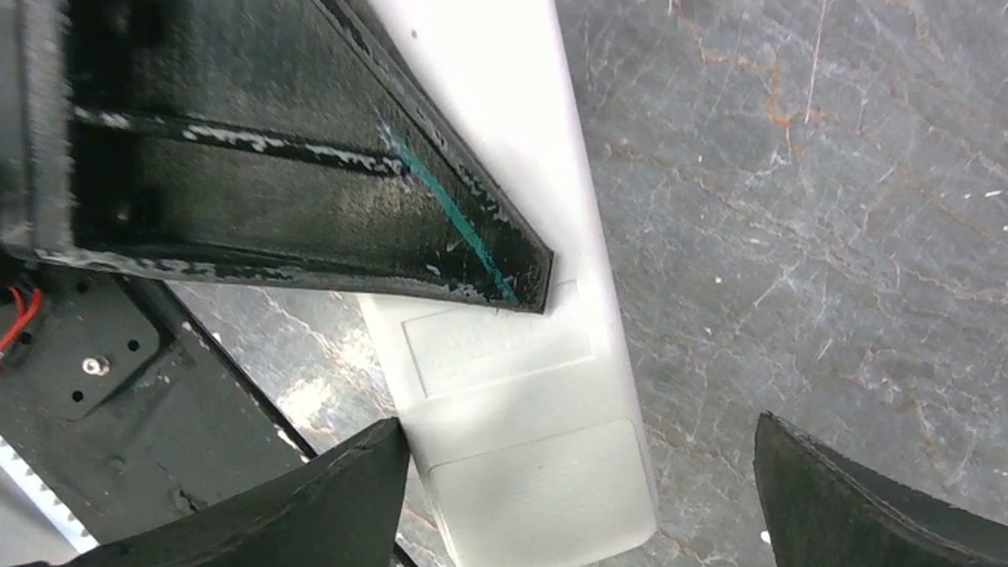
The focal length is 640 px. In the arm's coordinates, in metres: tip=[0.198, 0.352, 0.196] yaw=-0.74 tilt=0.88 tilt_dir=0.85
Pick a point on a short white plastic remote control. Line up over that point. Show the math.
Short white plastic remote control: pixel (512, 388)
Where the gripper would land: (579, 430)
Gap right in the picture ≈ -0.014 m
Gap up in the picture ≈ 0.010 m
Picture right, in the arm's axes = (cos(yaw), sin(yaw)) = (cos(-0.74), sin(-0.74)) = (0.738, -0.674)
Picture up, in the arm's axes = (-sin(yaw), cos(yaw)) = (0.674, 0.738)
Move = gap right * picture right + gap up * picture up = -0.014 * (0.738, -0.674) + 0.010 * (0.674, 0.738) = (-0.004, 0.017) m
New position = tip + move = (0.198, 0.352) + (-0.004, 0.017) = (0.194, 0.369) m
Length of the move = sqrt((-0.004)^2 + 0.017^2) = 0.017 m
Lined up before moving (within 0.02 m)? 0.017 < 0.02, so yes
